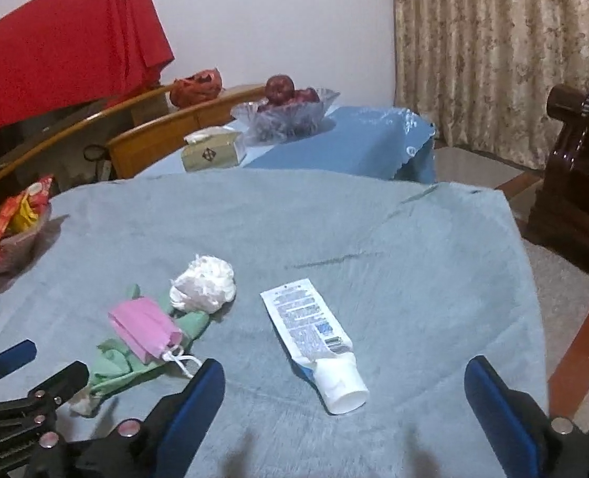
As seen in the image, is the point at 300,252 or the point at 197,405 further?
the point at 300,252

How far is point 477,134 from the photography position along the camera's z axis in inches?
72.83

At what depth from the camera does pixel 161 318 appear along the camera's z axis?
0.741 ft

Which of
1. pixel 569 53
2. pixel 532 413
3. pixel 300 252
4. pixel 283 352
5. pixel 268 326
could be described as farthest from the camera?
pixel 569 53

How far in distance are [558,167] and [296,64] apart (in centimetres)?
159.5

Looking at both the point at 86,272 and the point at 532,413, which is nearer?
the point at 532,413

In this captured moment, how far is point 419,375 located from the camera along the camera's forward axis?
186mm

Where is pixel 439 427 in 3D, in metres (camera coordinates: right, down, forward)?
(0.081, 0.108, 0.148)

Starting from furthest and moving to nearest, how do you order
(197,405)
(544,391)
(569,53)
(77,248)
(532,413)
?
(569,53)
(77,248)
(544,391)
(197,405)
(532,413)

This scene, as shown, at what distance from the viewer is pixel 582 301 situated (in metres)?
0.718

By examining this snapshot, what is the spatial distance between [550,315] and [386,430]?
2.966ft

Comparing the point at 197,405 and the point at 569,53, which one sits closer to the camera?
the point at 197,405

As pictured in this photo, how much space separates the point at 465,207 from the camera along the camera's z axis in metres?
0.335

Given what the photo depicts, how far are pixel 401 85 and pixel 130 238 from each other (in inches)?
94.06

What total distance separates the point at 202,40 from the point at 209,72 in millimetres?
373

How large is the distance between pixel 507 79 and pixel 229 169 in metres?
1.883

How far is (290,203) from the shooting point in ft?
1.409

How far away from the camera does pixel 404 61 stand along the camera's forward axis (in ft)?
6.920

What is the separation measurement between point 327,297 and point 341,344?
59 mm

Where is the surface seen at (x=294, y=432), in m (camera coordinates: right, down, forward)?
(-0.004, 0.118, 0.173)

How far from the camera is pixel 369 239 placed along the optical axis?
326 millimetres

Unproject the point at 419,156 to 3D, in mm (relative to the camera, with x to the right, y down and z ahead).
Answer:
(370, -256, 906)

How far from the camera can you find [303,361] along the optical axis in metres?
0.195
